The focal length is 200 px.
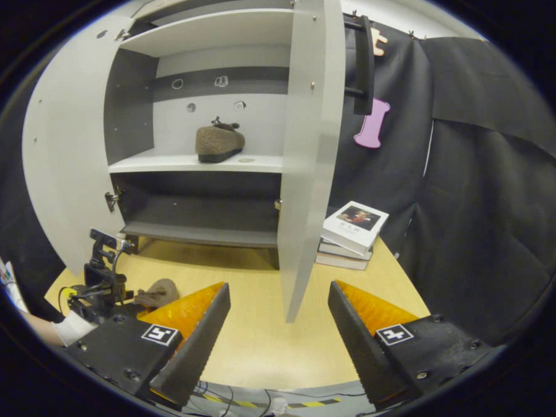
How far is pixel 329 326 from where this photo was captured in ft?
1.192

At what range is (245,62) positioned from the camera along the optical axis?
48.6 cm

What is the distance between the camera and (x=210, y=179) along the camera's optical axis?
0.684 m

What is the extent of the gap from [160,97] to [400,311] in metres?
0.846

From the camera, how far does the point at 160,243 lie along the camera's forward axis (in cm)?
59.7

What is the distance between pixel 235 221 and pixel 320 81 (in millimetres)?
476

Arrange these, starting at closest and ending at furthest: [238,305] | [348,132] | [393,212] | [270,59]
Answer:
[238,305], [270,59], [348,132], [393,212]

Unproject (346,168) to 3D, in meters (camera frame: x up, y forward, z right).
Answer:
(0.217, 0.902, 0.332)

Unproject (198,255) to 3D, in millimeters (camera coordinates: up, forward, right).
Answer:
(-167, 569, -247)

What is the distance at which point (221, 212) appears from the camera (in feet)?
1.915

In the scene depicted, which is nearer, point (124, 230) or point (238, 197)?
point (124, 230)

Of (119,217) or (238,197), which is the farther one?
(238,197)

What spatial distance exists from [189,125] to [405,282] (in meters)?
0.928

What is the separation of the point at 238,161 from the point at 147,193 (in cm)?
43.3

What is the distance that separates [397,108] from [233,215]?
947mm

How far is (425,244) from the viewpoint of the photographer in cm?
85.2

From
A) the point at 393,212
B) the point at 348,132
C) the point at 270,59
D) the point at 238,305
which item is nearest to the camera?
the point at 238,305

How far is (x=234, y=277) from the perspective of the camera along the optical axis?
502mm

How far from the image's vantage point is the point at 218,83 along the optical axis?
1.713ft

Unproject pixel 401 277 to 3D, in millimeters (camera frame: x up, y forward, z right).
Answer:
(-248, 501, 391)

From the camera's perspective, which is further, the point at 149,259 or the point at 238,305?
the point at 149,259

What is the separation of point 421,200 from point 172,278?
3.922 ft

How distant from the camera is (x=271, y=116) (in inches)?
23.34
